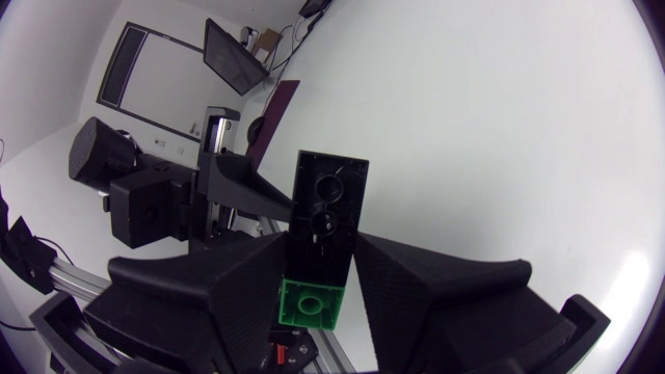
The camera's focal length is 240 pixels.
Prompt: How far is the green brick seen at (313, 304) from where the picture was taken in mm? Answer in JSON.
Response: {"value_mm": 115}

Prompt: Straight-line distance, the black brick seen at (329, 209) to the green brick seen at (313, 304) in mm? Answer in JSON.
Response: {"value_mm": 57}

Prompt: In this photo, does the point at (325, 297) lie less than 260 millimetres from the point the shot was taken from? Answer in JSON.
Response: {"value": true}

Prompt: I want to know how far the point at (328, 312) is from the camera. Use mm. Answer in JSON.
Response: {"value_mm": 119}

